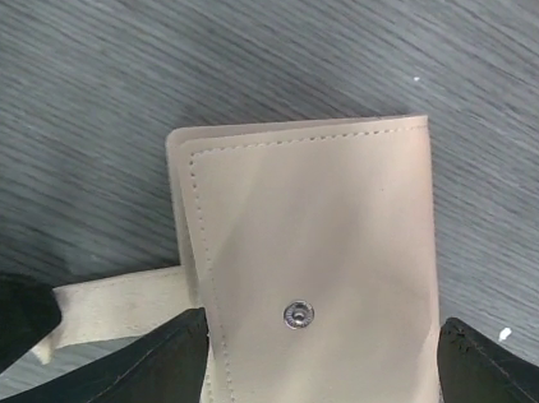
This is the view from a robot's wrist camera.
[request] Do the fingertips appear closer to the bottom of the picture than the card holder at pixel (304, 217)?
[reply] Yes.
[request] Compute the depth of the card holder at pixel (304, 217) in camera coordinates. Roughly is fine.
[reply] It's roughly 5 in from the lens.
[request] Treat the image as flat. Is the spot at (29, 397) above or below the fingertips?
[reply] The spot at (29, 397) appears below the fingertips in the image.
